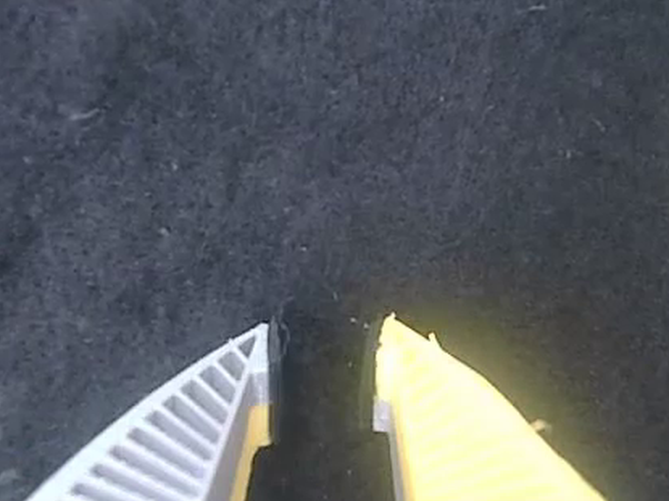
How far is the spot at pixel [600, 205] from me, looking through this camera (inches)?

Roughly 5.0 inches

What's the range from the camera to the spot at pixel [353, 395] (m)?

Roughly 0.126 meters

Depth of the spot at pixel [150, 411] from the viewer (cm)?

Roughly 10.3 centimeters

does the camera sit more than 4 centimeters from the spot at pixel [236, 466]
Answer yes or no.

Yes

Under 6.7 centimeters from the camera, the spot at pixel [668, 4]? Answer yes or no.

No

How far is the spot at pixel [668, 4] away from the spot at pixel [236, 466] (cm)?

Roughly 10.5 centimeters

